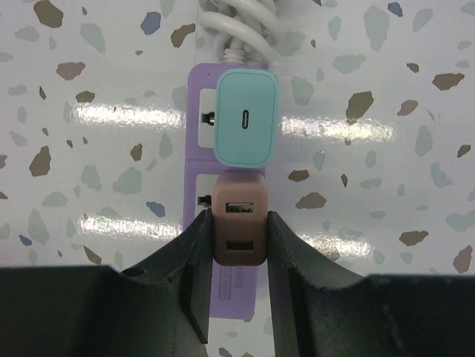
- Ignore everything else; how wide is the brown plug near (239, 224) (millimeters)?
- approx. 24 mm
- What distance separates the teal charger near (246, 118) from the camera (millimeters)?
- approx. 127 mm
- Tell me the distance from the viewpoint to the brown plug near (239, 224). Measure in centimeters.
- approx. 13.2 cm
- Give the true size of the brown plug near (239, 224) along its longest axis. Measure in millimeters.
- approx. 44 mm
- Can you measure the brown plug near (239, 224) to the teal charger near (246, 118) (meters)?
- approx. 0.047 m
